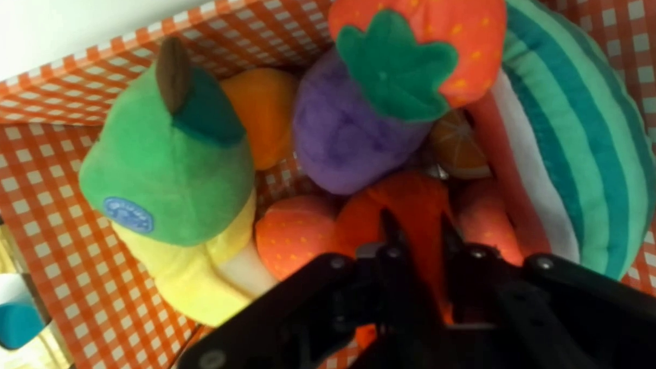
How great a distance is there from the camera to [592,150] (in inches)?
5.67

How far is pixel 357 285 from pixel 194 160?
85 mm

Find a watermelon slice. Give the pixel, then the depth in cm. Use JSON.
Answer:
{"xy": [590, 134], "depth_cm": 14.3}

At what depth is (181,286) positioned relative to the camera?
0.23m

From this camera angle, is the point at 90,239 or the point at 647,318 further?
the point at 90,239

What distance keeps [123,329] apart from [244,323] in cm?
18.8

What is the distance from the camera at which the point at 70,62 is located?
16.1 cm

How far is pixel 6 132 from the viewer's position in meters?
0.20

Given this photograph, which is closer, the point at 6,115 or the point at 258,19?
the point at 258,19

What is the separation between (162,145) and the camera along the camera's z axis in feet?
0.51

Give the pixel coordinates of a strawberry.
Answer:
(466, 37)

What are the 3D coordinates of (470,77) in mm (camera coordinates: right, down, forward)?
(45, -34, 124)

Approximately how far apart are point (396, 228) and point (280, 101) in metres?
0.10

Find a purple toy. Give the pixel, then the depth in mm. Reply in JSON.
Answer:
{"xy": [351, 128], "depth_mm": 165}

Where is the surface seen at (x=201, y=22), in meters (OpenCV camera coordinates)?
(-0.049, -0.063, 0.155)

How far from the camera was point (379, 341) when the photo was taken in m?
0.09

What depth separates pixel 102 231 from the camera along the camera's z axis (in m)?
0.24

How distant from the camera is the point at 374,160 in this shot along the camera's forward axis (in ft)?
0.55

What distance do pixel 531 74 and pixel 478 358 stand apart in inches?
4.12

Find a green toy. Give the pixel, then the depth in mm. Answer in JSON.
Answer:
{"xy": [172, 167], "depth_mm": 159}

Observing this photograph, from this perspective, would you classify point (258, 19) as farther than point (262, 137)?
No
